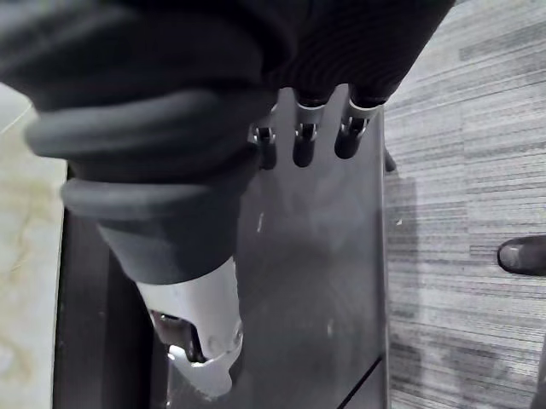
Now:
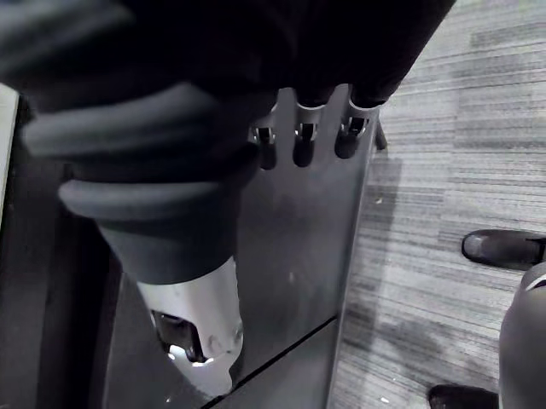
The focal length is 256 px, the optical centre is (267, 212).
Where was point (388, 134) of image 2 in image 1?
[395, 155]
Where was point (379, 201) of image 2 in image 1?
[399, 222]
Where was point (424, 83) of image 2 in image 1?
[421, 103]
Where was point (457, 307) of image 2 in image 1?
[507, 324]
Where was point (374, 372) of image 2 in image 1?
[430, 408]
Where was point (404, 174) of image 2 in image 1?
[420, 192]
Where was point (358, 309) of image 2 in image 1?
[400, 340]
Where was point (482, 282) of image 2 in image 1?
[528, 294]
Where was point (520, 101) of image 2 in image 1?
[524, 104]
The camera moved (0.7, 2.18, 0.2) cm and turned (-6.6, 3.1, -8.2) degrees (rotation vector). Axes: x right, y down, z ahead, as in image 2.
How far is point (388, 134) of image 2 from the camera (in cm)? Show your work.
Same point in image 1: (395, 155)
Lens distortion: small
Corrected for the turn = (395, 155) rotated by (6.6, -3.1, 8.2) degrees = (390, 143)
Shift in y = 143 - 134 = 9 px, too small to triangulate
Depth: about 63.8 cm
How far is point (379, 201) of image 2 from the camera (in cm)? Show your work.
Same point in image 1: (399, 222)
Lens distortion: small
Corrected for the turn = (399, 222) rotated by (6.6, -3.1, 8.2) degrees = (381, 210)
Shift in y = 210 - 201 = 9 px, too small to triangulate
Depth: about 62.8 cm
